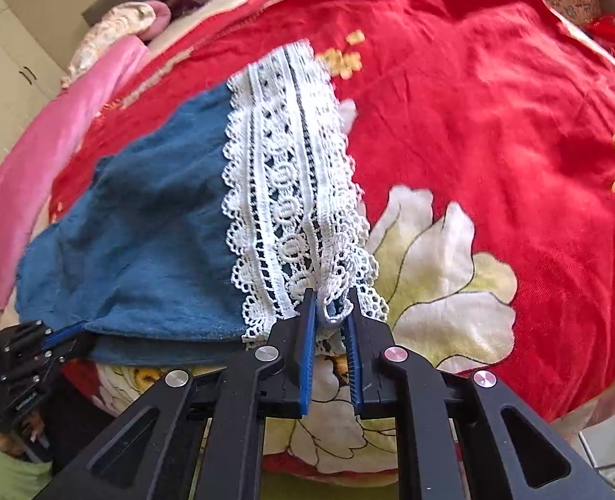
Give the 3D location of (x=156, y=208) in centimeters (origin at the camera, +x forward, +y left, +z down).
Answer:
(19.3, 11.2, -2.9)

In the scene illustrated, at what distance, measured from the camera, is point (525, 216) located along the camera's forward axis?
105mm

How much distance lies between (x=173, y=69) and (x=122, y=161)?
317 mm

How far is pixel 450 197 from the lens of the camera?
0.405 feet

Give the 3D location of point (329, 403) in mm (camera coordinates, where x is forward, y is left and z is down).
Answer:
(116, -9, 69)

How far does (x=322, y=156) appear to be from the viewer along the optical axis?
144 mm

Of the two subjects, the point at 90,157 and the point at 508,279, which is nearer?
the point at 508,279

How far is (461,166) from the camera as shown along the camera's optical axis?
0.127 metres

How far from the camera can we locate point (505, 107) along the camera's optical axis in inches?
5.06

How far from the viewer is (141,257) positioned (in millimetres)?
189

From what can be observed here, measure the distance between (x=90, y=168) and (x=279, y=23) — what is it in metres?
0.380

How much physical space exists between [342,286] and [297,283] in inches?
1.00

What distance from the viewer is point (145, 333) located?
0.159m

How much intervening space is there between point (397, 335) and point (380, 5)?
30.0 centimetres

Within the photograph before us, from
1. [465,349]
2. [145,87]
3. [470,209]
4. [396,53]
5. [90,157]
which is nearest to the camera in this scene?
[465,349]

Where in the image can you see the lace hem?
(290, 193)

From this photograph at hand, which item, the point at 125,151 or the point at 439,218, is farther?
the point at 125,151

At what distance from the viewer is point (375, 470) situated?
0.108 m
